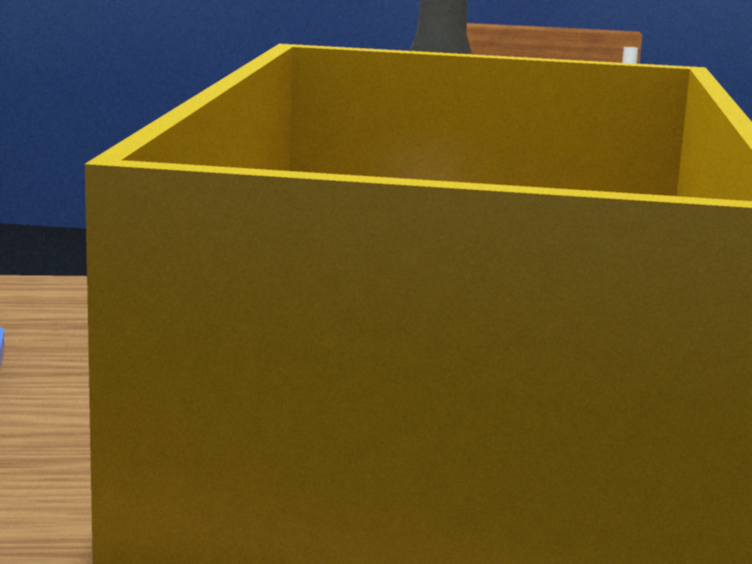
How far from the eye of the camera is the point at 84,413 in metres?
0.717

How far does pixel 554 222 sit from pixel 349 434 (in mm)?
110

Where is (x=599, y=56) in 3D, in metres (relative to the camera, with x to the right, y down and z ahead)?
(0.443, -0.446, 2.746)

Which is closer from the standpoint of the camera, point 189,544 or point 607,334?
point 607,334

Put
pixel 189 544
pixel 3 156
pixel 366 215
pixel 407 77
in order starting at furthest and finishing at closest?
pixel 3 156
pixel 407 77
pixel 189 544
pixel 366 215

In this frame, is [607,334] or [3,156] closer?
[607,334]

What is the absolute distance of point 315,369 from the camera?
508 mm

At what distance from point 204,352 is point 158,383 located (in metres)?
0.022

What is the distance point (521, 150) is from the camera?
0.849 m

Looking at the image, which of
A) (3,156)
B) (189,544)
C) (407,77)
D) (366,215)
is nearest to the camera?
(366,215)

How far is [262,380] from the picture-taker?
51.2 cm

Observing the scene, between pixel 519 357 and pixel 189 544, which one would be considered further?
pixel 189 544

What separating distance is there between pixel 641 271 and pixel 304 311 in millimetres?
121

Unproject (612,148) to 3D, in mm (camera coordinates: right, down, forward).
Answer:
(144, -81, 843)

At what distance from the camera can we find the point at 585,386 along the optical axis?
1.633 feet

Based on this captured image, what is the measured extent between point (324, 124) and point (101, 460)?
0.377m

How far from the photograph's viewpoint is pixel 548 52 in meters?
2.752

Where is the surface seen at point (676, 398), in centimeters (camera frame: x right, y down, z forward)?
(10.7, 4.2, 49.5)

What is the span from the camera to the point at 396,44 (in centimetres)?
419.0

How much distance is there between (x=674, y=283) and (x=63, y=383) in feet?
1.283

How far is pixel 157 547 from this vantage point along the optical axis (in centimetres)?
53.6

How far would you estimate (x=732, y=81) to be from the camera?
4138 mm

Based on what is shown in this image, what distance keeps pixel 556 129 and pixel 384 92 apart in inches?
4.24
